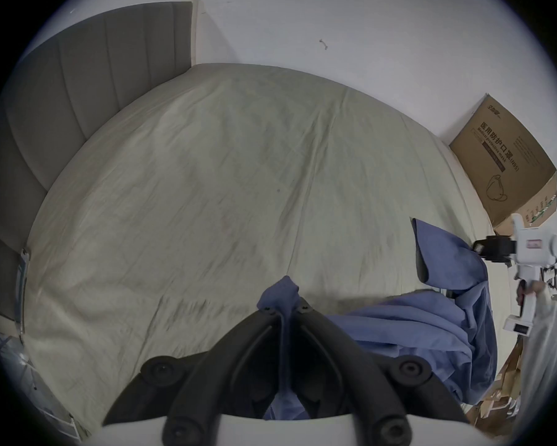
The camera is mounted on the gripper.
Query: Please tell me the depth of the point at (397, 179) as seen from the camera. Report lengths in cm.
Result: ~28.6 cm
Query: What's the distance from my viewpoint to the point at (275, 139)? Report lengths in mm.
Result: ~271 mm
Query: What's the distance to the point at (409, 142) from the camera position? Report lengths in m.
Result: ~0.412 m
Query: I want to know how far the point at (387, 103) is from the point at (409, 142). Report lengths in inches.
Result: ~16.4 in
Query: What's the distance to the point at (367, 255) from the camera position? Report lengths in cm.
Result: ~19.4 cm
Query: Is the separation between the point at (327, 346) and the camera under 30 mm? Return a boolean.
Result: False
